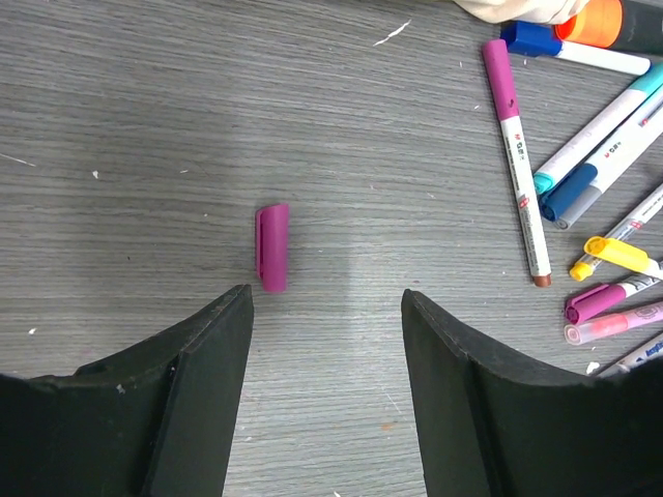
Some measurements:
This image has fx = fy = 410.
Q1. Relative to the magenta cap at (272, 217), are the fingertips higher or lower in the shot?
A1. lower

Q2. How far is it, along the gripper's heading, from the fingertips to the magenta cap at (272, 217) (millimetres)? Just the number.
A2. 49

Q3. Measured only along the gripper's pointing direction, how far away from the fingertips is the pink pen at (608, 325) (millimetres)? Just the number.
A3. 42

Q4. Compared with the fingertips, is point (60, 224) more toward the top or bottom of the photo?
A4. top

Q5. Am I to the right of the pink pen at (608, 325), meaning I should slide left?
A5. nope

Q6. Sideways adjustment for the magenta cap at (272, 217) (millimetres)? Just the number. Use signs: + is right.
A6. -25

